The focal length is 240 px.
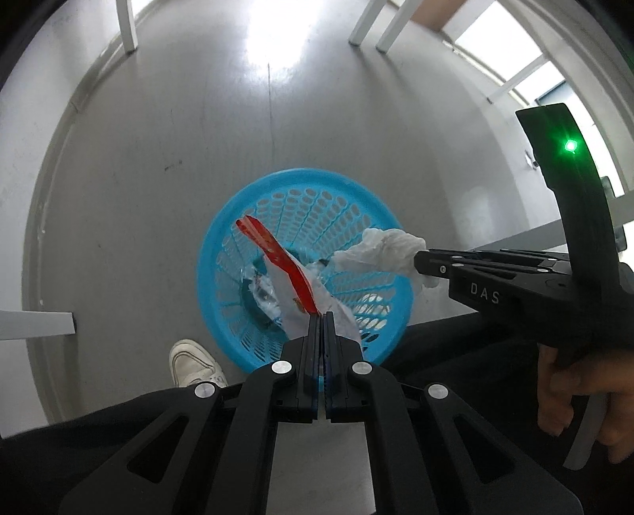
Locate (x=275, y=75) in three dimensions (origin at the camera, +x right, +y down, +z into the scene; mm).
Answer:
(-153, -626, 630)

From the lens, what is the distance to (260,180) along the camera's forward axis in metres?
0.279

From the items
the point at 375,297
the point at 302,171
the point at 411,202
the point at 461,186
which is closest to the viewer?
the point at 302,171

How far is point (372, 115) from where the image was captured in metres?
0.707

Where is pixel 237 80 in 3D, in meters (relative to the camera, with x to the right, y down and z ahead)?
(-0.268, -0.586, 0.586)

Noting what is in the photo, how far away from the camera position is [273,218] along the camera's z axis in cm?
37.9

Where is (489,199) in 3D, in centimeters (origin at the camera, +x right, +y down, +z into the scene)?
(72.1, -27.1, 83.2)

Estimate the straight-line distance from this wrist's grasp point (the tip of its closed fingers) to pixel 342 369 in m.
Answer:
0.045

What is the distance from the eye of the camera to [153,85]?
495mm

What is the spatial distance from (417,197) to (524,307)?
68.4cm

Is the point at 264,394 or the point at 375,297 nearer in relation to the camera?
the point at 264,394

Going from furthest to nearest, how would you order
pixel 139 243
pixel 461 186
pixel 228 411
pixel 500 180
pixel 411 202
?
pixel 500 180, pixel 461 186, pixel 411 202, pixel 139 243, pixel 228 411

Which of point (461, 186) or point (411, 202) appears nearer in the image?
point (411, 202)

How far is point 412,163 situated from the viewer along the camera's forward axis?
71.1cm

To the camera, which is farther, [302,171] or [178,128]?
[178,128]

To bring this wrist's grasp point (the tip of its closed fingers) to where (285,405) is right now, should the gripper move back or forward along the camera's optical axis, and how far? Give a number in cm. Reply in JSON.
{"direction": "back", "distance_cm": 6.1}

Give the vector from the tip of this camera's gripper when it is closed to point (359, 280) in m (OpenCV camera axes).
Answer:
(0.068, -0.003, 0.294)

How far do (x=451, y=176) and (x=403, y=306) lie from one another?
695 millimetres

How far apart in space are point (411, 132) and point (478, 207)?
38.8 cm

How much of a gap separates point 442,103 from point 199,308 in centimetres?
129.5

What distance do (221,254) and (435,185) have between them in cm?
71.6

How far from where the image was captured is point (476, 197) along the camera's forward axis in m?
0.795

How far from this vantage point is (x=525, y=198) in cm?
100.3

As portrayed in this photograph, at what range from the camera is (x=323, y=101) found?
66.0 cm

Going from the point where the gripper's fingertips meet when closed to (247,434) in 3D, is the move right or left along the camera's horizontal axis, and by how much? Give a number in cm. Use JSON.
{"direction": "left", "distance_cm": 1.9}

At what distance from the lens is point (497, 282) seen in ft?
0.261

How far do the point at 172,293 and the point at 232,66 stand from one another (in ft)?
2.471
